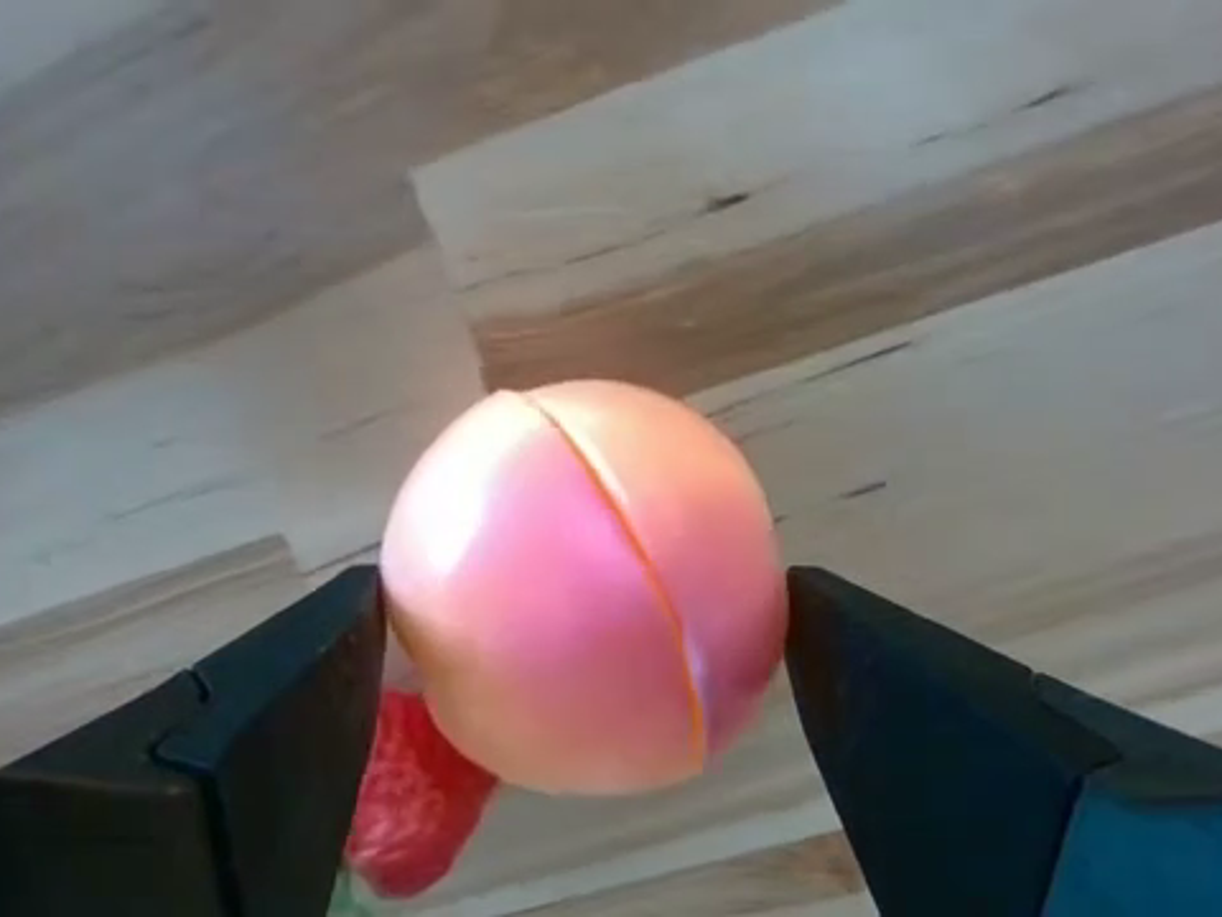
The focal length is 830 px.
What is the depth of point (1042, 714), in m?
0.067
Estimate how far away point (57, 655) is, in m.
0.141
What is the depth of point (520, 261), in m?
0.117
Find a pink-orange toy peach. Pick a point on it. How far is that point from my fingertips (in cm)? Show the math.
Where the fingertips would meet: at (602, 610), depth ≈ 11.0 cm
Pink-orange toy peach: at (581, 620), depth ≈ 9.2 cm
Ahead = object depth - fingertip depth = 9.2 - 11.0 = -1.8 cm
Right of the fingertips ≈ -0.4 cm
Down from the fingertips ≈ -0.2 cm
Straight-line distance = √(ahead² + right² + down²) = √((-1.8)² + (-0.4)² + (-0.2)²) = 1.9 cm
